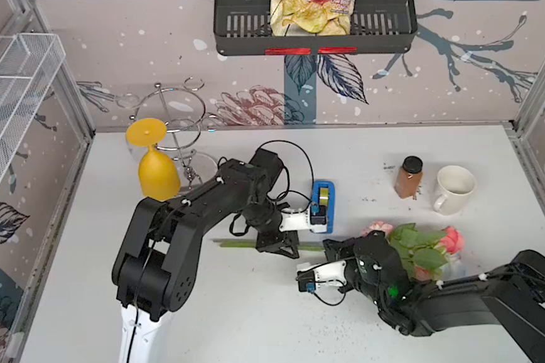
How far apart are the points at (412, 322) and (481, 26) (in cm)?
72.4
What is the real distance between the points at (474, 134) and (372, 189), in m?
0.353
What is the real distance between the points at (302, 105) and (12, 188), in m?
0.710
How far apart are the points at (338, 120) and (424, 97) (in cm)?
23.8
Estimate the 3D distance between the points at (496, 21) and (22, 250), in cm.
117.2
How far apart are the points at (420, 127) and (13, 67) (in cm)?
99.9
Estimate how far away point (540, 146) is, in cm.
121.8
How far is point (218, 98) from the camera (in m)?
1.214
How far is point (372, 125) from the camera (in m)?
1.271
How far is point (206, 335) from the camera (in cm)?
87.6
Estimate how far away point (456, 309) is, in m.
0.606
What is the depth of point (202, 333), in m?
0.890
